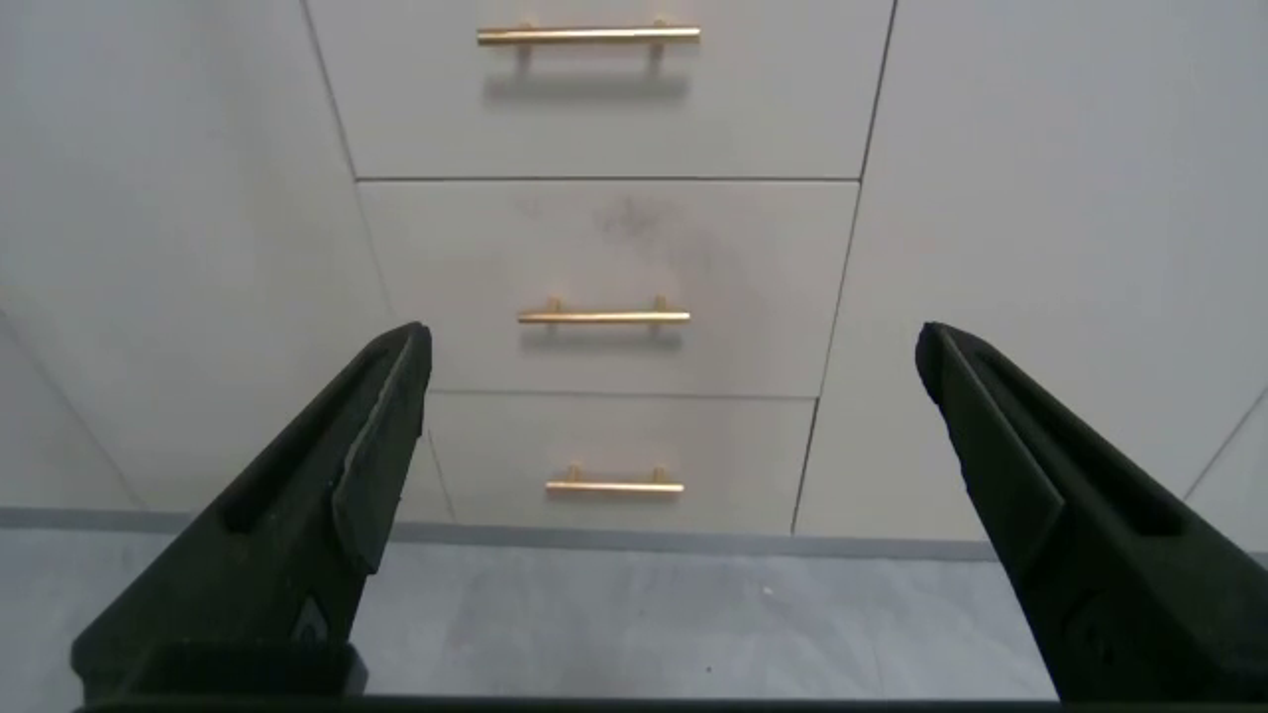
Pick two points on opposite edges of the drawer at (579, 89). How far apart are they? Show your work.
Real span ≈ 39.3 cm
Edges: (333, 89), (876, 89)
Apparent span = 876 - 333 = 543 px
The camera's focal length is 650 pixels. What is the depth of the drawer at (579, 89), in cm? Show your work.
Depth = focal length * real span / apparent span = 650 * 39.3 / 543 = 47.0 cm
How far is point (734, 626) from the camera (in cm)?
72.2
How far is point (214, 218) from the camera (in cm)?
56.0
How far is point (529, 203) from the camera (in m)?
0.53
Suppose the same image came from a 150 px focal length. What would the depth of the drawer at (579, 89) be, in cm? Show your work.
Depth = focal length * real span / apparent span = 150 * 39.3 / 543 = 10.9 cm
